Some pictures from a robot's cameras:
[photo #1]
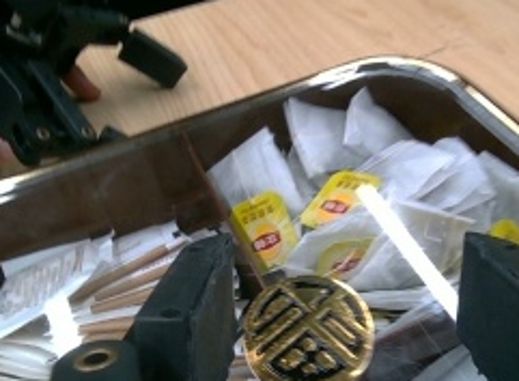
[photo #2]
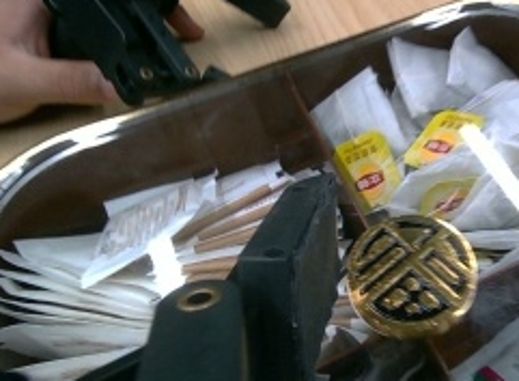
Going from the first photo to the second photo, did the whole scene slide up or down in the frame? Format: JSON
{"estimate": "up"}
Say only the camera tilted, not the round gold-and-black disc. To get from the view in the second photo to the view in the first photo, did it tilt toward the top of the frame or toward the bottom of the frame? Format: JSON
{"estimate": "toward the top of the frame"}
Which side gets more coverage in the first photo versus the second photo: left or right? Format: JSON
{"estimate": "right"}
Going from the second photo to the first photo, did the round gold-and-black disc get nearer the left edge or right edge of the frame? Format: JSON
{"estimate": "left edge"}
